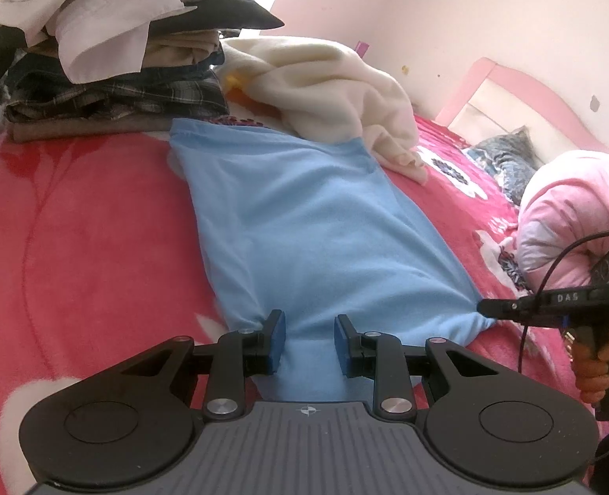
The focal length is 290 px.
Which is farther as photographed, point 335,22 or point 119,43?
point 335,22

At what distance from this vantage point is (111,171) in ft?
0.625

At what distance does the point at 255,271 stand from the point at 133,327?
0.078 meters

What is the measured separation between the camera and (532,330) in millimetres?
275

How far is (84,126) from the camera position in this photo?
0.200 m

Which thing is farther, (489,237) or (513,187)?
(513,187)

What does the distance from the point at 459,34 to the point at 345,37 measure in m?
0.714

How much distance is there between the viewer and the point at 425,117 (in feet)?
4.808

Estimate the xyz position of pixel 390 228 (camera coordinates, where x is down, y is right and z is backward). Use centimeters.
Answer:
(-1.6, 7.4, -24.4)

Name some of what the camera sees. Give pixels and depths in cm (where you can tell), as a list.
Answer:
- light blue garment [308, 237]: 20.8 cm
- cream fleece [332, 95]: 36.1 cm
- red floral blanket [92, 229]: 14.8 cm
- pink headboard [525, 95]: 97.4 cm
- pink quilt [572, 209]

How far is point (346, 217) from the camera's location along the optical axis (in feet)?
0.783

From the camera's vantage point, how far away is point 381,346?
0.089 m

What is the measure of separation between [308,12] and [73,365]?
6.212 feet

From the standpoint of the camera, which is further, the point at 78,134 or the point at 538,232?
the point at 538,232

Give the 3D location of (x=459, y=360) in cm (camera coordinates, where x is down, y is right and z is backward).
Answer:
(3.6, 4.9, -7.8)

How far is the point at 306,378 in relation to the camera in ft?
0.443

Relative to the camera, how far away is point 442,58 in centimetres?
130.4

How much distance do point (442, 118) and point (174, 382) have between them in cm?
165.5
